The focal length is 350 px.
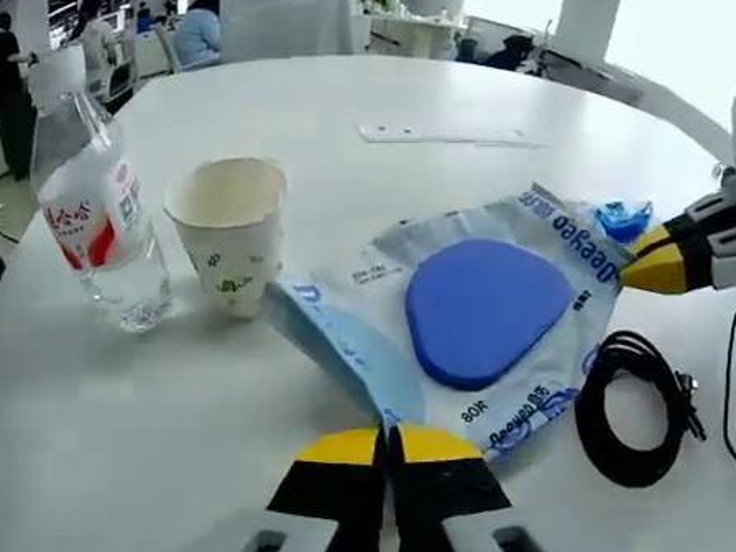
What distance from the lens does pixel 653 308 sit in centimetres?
24.5

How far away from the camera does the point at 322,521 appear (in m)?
0.061

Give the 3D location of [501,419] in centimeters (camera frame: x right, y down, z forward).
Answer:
(5.7, 6.1, 13.1)

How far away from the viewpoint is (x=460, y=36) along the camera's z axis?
2144mm

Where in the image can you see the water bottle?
[101,212]

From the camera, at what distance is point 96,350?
181 millimetres

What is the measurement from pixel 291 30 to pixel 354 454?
122.0cm

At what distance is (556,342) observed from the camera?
0.525 feet

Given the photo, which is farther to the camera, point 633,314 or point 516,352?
point 633,314

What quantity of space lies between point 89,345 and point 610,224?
452mm

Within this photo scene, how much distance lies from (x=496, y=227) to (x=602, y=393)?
0.431ft

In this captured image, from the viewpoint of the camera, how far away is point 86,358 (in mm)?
175

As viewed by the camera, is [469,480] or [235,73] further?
[235,73]

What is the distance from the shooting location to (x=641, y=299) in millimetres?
251

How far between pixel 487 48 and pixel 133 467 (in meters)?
2.935

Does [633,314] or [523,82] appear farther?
[523,82]

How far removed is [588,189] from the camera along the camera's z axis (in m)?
0.387

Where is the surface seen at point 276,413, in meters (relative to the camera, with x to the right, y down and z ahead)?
(-0.049, 0.074, 0.173)
